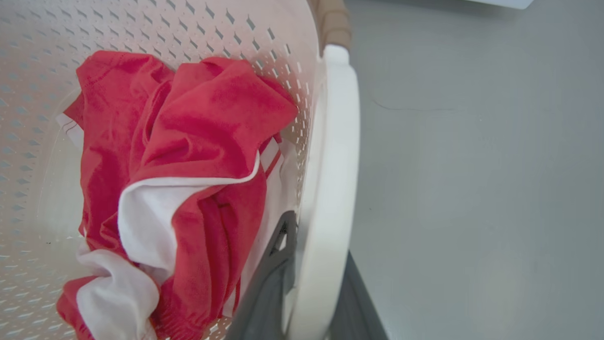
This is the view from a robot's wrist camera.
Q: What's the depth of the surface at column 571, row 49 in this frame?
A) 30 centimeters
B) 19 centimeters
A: B)
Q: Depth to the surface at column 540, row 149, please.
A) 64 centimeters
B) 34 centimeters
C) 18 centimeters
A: C)
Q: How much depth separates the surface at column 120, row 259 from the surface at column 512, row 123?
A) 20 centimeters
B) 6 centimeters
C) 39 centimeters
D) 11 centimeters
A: B)
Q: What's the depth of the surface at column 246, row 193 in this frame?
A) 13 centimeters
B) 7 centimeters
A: A)
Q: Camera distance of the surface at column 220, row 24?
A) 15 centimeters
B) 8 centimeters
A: A)
